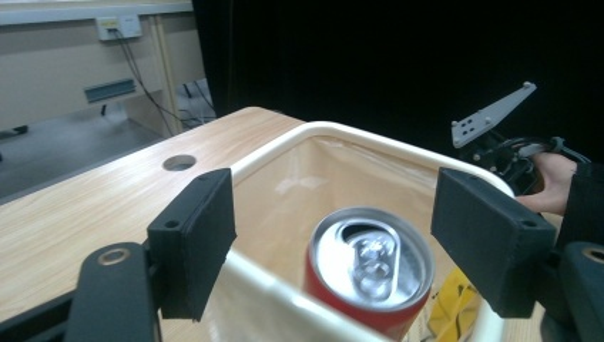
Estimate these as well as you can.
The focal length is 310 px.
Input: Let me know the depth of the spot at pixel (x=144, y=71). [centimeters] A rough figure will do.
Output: 144 centimeters
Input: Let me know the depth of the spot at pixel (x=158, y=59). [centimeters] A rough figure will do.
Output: 147 centimeters
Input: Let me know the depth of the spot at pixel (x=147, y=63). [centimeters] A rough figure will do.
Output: 144 centimeters
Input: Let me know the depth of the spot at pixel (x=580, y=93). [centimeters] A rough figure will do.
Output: 72 centimeters
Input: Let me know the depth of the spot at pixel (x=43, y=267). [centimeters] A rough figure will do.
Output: 31 centimeters
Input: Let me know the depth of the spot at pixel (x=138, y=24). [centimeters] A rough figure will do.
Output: 133 centimeters
